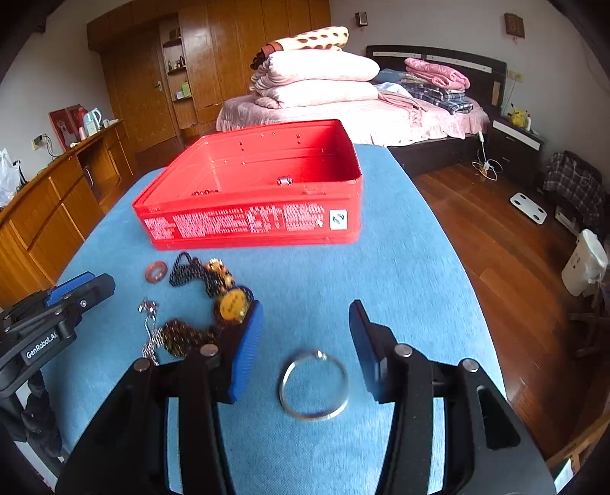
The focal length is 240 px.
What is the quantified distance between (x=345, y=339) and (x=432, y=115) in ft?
4.851

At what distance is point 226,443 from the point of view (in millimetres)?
107

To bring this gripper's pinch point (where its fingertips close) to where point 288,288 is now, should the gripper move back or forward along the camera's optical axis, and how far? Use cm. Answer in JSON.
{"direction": "forward", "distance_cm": 6.7}

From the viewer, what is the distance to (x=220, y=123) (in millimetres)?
2069

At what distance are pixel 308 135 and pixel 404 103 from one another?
44.73 inches

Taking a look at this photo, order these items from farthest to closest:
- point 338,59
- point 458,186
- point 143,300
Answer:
point 458,186 → point 338,59 → point 143,300

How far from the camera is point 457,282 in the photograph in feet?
0.595

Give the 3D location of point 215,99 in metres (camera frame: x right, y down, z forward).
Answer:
(-1.267, -2.110, 2.599)

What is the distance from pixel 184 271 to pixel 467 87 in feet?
6.404

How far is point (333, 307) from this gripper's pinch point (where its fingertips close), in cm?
5.4

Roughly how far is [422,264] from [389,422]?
0.468 ft

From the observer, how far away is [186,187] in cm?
32.1

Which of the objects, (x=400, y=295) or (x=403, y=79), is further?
(x=403, y=79)

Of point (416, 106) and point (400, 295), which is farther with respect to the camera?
point (416, 106)

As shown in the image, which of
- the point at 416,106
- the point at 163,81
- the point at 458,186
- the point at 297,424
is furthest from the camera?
the point at 163,81

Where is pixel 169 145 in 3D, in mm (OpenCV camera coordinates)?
(-2032, -1564, 2808)

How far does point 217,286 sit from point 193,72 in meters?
3.462

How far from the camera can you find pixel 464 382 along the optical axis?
0.053 m

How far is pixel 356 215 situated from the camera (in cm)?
20.9

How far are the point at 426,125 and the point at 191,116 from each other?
10.281 ft

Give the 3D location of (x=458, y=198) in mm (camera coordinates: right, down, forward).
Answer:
(912, -310, 1167)

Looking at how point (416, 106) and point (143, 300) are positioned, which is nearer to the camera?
point (143, 300)

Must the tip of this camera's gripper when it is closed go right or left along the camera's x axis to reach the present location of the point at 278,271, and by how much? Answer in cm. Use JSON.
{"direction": "left", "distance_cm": 2.6}

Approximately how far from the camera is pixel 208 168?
38.8 centimetres

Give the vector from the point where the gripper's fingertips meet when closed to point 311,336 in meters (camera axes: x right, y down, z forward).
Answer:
(0.003, 0.026, 0.034)

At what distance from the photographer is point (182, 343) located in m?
0.152

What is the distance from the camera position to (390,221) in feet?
0.812
